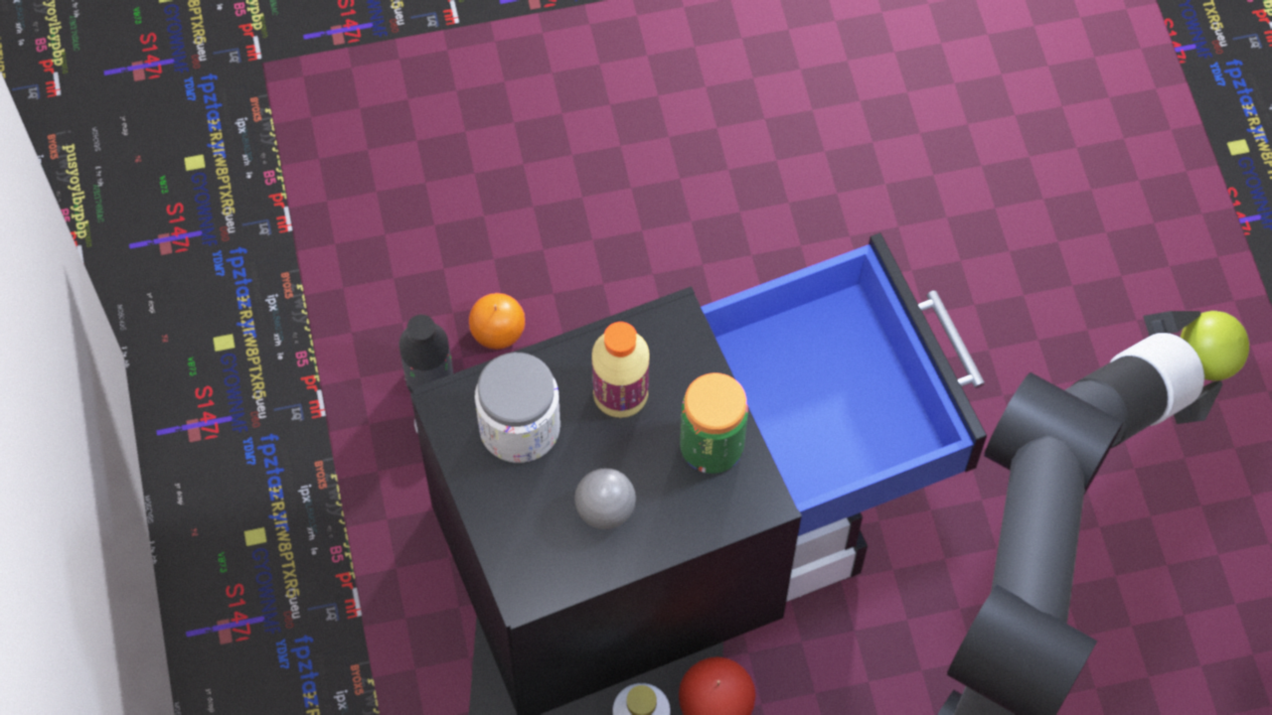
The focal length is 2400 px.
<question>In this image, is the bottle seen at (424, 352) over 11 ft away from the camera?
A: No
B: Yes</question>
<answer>A</answer>
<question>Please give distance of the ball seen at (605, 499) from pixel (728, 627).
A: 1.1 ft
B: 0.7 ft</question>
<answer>A</answer>
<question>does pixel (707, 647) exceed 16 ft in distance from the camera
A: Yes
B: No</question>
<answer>B</answer>
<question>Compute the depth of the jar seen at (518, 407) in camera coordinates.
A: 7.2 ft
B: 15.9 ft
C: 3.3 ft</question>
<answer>A</answer>
